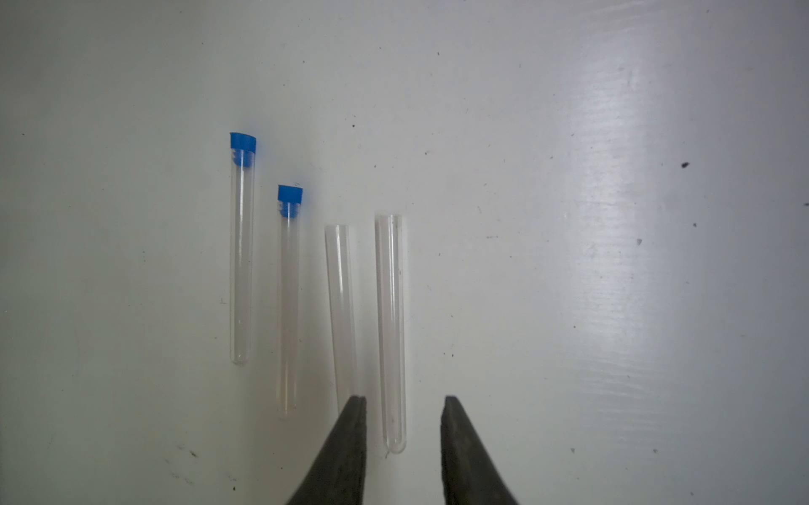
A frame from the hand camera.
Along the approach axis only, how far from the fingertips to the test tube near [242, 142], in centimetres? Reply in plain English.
About 15.2 centimeters along the axis.

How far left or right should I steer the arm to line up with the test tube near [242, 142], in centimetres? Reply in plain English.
For the test tube near [242, 142]: 11.5 centimeters left.

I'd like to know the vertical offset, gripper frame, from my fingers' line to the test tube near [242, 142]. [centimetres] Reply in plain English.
Looks like 6.2 centimeters up.

